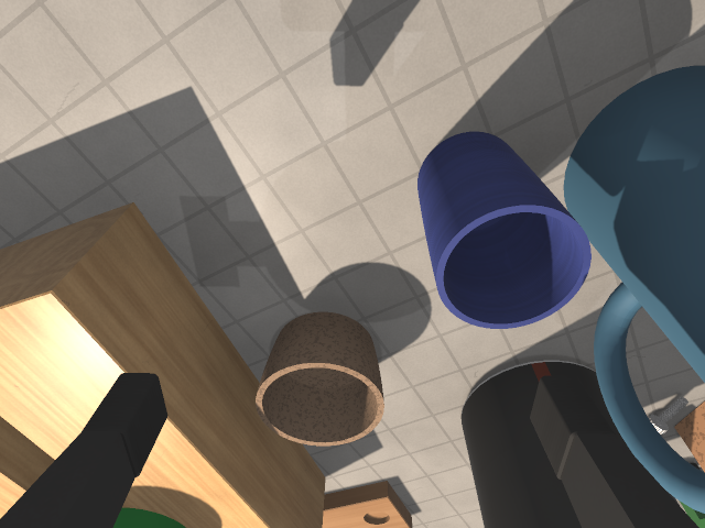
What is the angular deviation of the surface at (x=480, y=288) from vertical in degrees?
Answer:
1 degree
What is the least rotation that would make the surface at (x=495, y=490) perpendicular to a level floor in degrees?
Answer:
0 degrees
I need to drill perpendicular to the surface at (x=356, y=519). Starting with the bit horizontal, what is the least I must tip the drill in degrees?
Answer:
90 degrees
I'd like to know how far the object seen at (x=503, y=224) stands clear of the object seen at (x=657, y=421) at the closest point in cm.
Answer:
15 cm
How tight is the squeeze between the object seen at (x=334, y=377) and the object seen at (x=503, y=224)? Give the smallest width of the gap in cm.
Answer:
6 cm
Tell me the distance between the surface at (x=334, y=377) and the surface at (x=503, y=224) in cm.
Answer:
11 cm
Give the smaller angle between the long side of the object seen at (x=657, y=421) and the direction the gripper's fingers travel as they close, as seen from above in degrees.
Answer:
73 degrees
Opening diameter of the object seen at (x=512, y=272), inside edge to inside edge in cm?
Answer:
3 cm
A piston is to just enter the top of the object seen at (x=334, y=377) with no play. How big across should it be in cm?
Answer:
5 cm
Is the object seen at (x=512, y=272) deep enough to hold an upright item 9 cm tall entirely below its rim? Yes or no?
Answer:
no
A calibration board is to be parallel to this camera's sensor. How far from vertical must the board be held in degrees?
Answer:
56 degrees
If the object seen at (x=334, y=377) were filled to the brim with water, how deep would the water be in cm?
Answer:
3 cm
